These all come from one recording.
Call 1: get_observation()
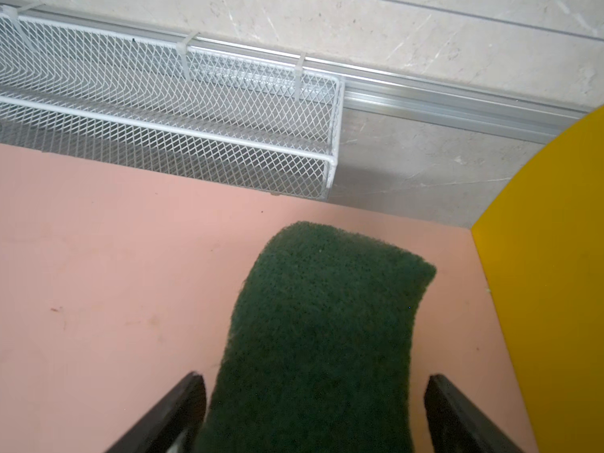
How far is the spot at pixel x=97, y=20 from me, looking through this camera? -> Around 258 mm
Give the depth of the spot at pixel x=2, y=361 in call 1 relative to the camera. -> Around 105 mm
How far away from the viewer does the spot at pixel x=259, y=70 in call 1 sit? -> Around 250 mm
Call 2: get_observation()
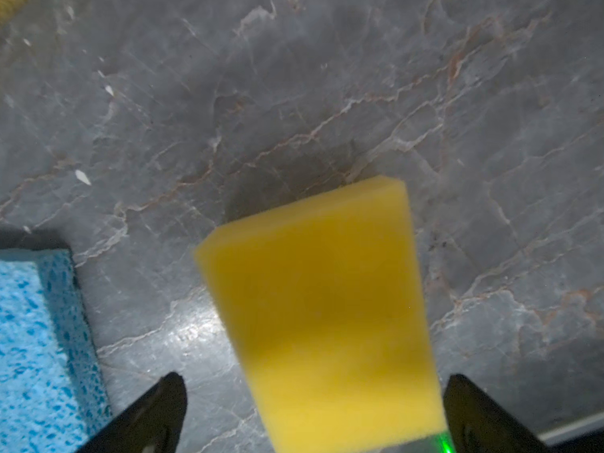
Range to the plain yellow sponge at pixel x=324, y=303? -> Around 88 mm
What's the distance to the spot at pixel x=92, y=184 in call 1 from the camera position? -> Around 160 mm
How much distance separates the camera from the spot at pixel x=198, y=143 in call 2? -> Around 108 mm
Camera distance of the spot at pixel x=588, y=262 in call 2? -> Around 119 mm
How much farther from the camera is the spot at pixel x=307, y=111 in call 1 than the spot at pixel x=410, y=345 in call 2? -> 176 mm
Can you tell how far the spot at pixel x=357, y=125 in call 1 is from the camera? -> Around 307 mm
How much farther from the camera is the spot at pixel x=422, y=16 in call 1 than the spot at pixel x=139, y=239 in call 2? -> 113 mm
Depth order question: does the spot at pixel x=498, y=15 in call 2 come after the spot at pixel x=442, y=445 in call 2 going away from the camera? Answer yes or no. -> No
